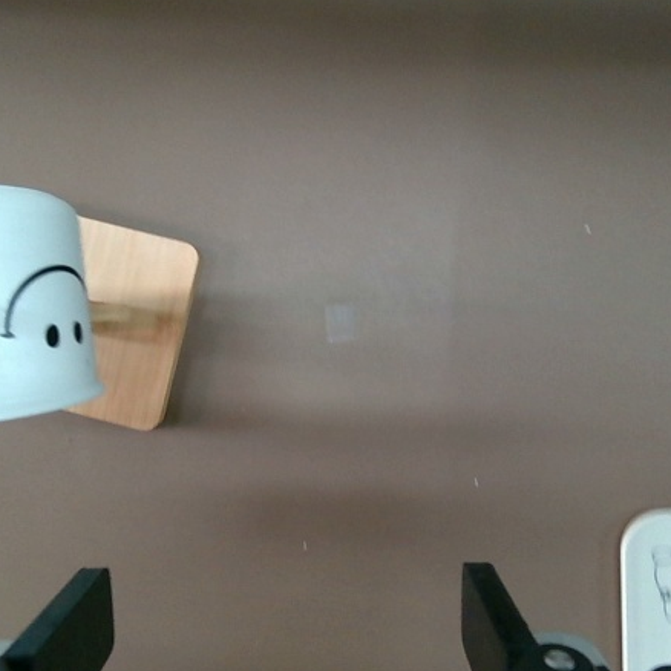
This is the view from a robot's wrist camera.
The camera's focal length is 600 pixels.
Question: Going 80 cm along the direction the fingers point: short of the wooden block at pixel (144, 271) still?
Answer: no

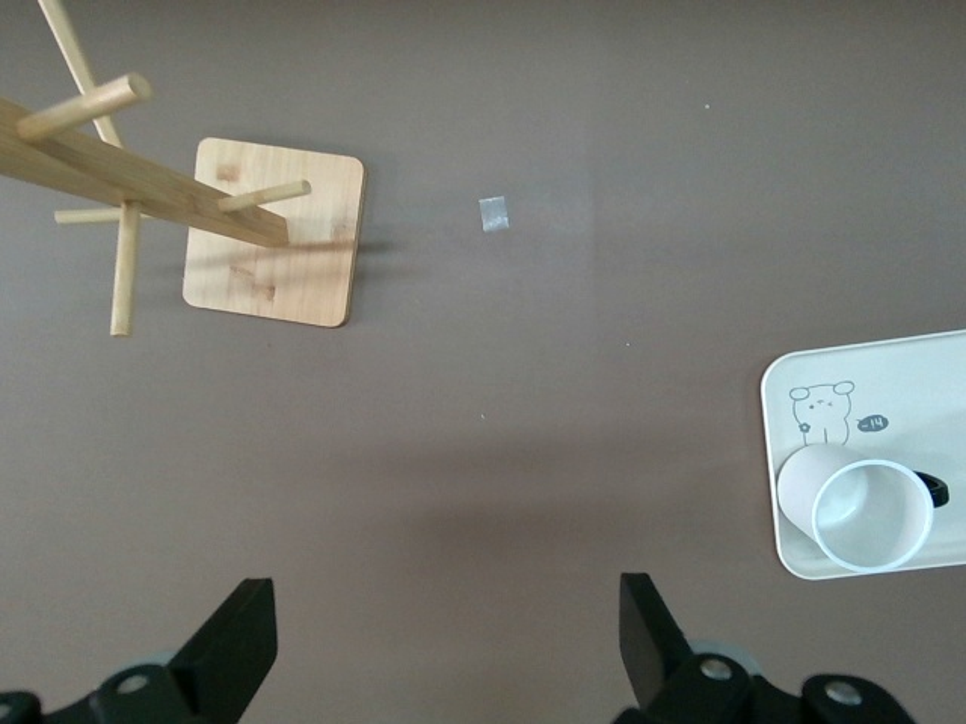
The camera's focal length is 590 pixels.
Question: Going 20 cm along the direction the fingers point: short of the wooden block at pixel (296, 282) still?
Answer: yes

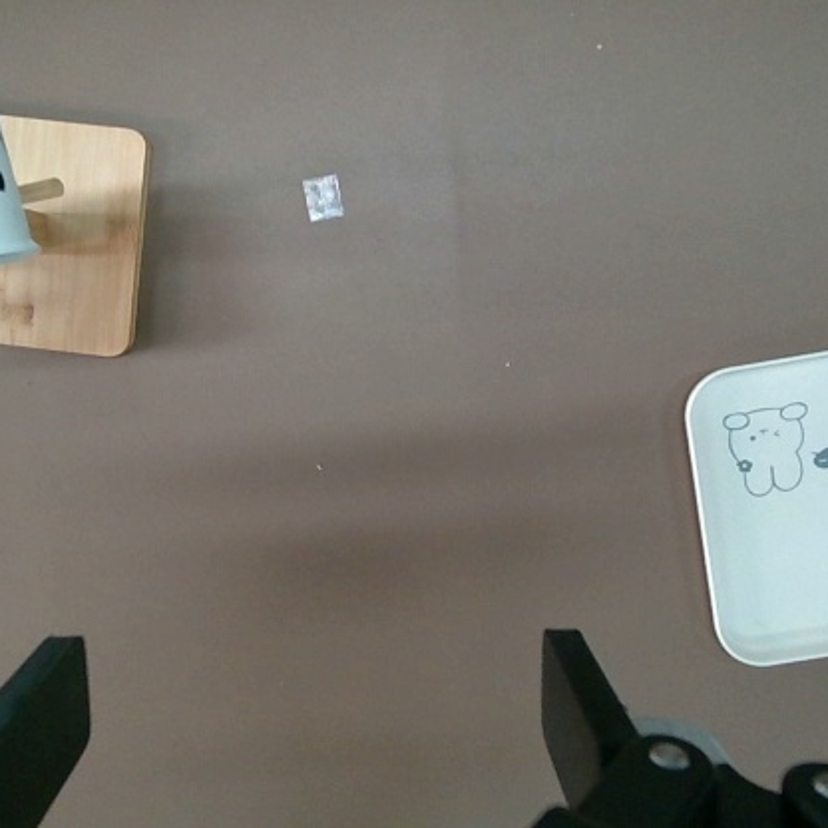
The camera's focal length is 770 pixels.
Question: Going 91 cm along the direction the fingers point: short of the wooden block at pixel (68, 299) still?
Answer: no

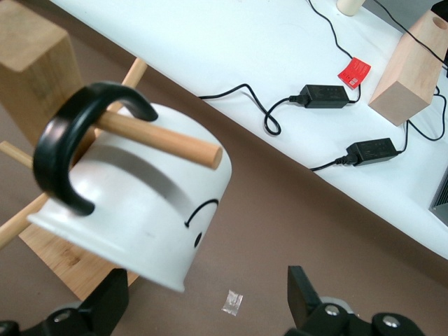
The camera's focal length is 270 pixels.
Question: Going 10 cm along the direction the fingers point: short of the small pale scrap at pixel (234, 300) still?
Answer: yes

